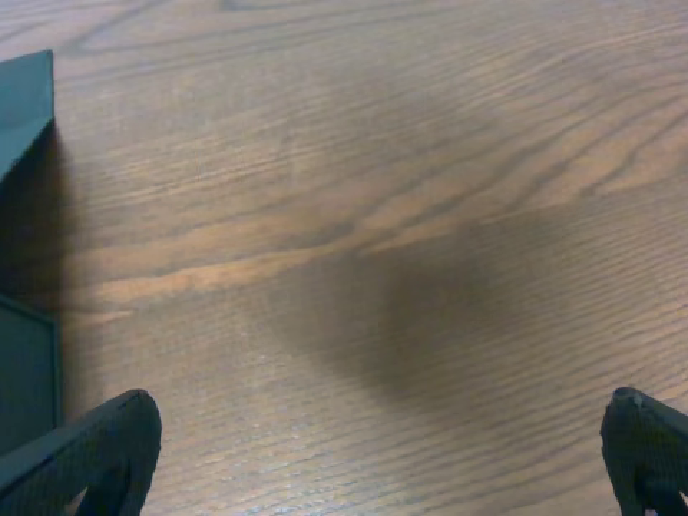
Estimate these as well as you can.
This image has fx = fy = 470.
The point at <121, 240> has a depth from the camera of 305 mm.
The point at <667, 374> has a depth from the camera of 232 mm.
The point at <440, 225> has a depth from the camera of 284 mm.
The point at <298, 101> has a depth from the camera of 340 mm.
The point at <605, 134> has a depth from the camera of 299 mm.
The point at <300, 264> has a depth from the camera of 283 mm.
